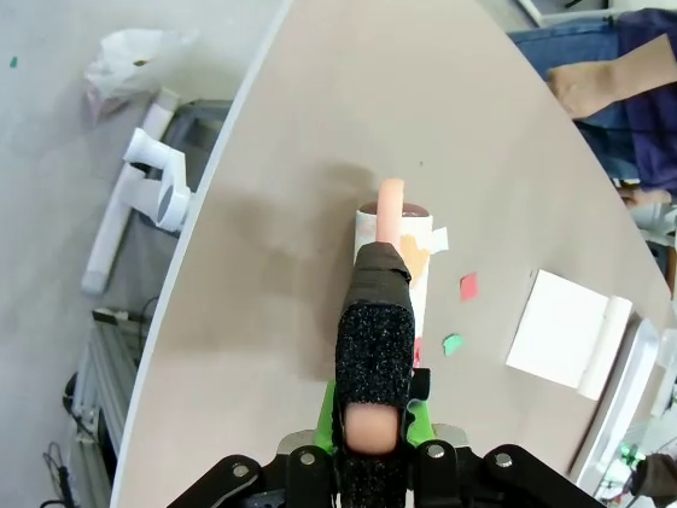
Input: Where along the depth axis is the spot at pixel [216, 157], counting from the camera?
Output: 21.2 centimeters
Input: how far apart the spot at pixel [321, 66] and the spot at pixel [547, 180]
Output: 27.1 centimeters
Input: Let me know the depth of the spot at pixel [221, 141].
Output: 21.4 centimeters
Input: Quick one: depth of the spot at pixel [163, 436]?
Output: 21.8 centimeters
